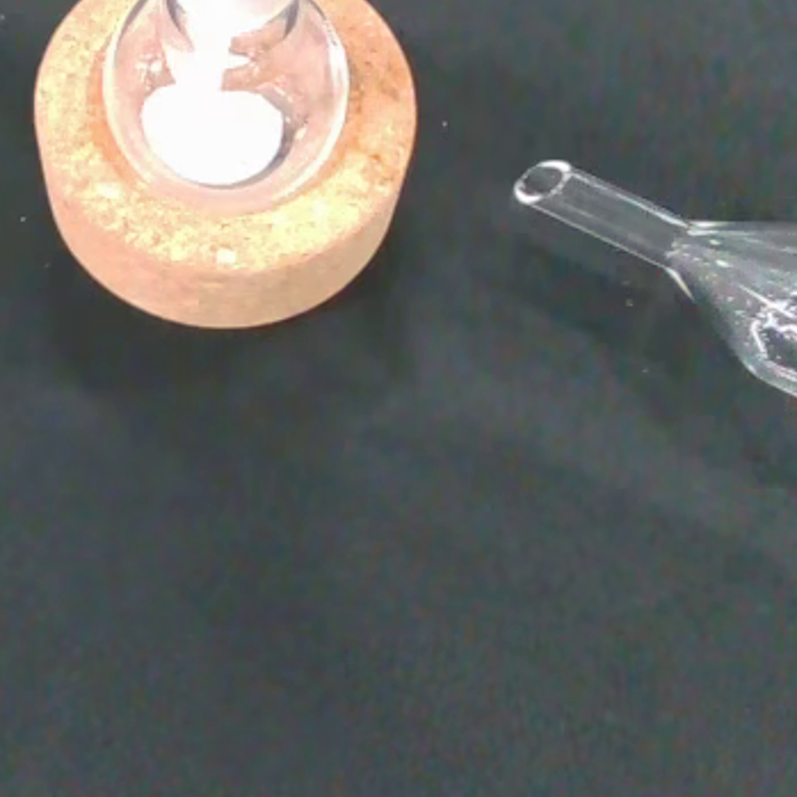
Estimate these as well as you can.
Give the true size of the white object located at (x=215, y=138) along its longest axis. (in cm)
About 2.8 centimetres.
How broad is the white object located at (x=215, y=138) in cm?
About 2.0 centimetres.
